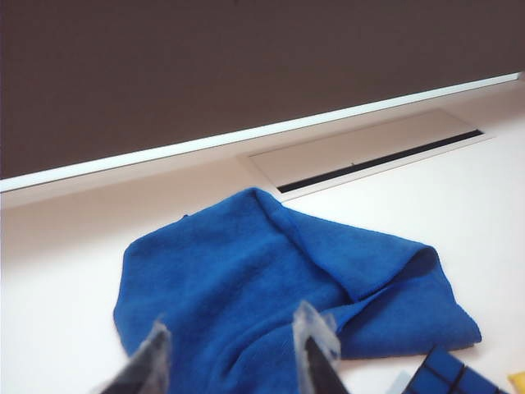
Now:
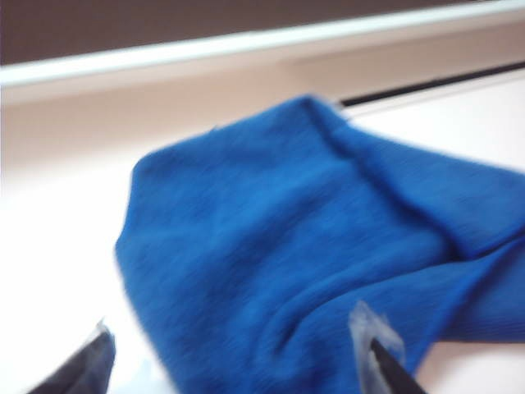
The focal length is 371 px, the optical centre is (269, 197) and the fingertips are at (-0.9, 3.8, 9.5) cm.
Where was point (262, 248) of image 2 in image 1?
[218, 305]
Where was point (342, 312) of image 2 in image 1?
[268, 344]
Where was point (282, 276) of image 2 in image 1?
[231, 324]
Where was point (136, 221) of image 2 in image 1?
[128, 292]
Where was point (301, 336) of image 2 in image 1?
[240, 362]
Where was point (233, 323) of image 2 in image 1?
[197, 360]
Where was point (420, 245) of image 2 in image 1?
[324, 295]
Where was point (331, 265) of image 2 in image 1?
[264, 313]
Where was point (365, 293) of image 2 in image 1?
[284, 330]
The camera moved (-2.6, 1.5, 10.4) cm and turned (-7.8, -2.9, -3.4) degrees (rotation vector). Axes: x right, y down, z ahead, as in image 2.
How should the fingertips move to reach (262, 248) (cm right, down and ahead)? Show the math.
Match in image 1: (218, 305)
Lens distortion: small
With the camera's turn undone = (218, 305) rotated by (7.8, 2.9, 3.4) degrees = (234, 249)
Shift in x = 234 - 262 = -28 px
Pixels from centre = 234 - 269 = -35 px
Depth = (focal length × move right - pixels from centre × move ahead) / shift = (371 × (-2.6) - (-35) × 10.4) / (-28) = (-964.6 - (-364)) / (-28) = -600.6 / (-28) = 21.4 cm
Right of the camera = (x - centre x) × depth / focal length = (262 - 269) × 21.4 / 371 = -0.4 cm
Down from the camera = (y - centre y) × depth / focal length = (248 - 197) × 21.4 / 371 = 2.9 cm
From the fingertips = (right, down, depth) - fingertips = (-0.4, 2.9, 21.4) - (-0.9, 3.8, 9.5) = (0.5, -0.9, 11.9) cm
Between the fingers? no
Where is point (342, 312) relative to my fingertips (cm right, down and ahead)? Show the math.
Match in image 1: (268, 344)
Lens distortion: small
With the camera's turn undone = (268, 344) rotated by (7.8, 2.9, 3.4) degrees = (280, 289)
Shift in x = 280 - 342 = -62 px
Pixels from centre = 280 - 269 = 11 px
Depth = (focal length × move right - pixels from centre × move ahead) / shift = (371 × (-2.6) - 11 × 10.4) / (-62) = (-964.6 - 114.4) / (-62) = -1079 / (-62) = 17.4 cm
Right of the camera = (x - centre x) × depth / focal length = (342 - 269) × 17.4 / 371 = 3.4 cm
Down from the camera = (y - centre y) × depth / focal length = (312 - 197) × 17.4 / 371 = 5.4 cm
From the fingertips = (right, down, depth) - fingertips = (3.4, 5.4, 17.4) - (-0.9, 3.8, 9.5) = (4.3, 1.6, 7.9) cm
Between the fingers? no
